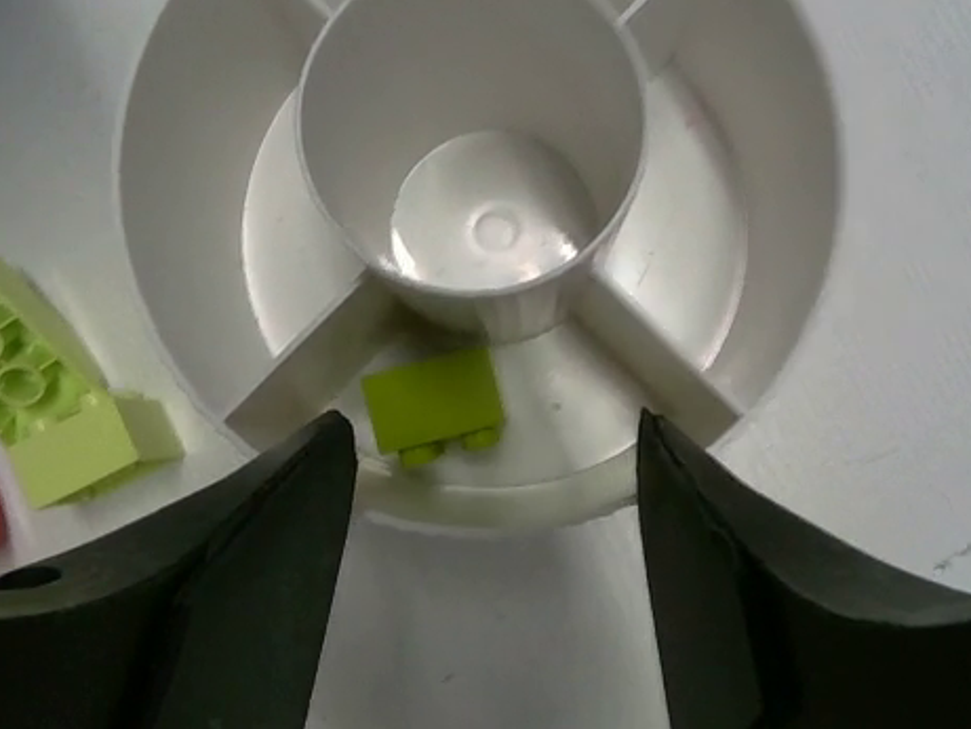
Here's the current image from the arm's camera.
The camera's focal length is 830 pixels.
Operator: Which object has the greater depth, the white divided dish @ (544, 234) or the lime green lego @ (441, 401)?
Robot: The white divided dish.
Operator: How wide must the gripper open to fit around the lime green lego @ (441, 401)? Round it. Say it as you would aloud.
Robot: Two centimetres.
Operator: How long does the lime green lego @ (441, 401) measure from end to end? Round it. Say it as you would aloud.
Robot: Three centimetres.
